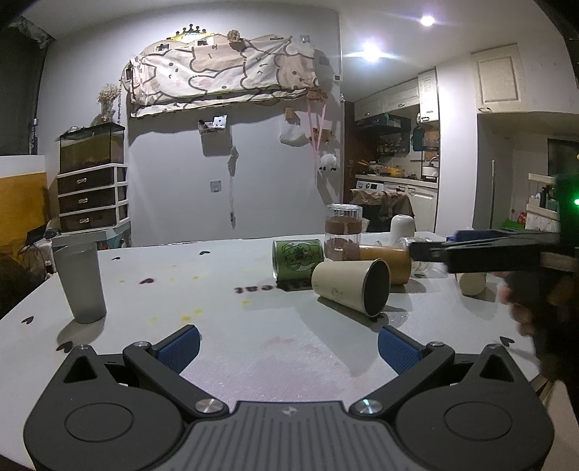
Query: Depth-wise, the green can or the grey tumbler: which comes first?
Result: The grey tumbler is closest.
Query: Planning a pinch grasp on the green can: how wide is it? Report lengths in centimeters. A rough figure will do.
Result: About 9 centimetres.
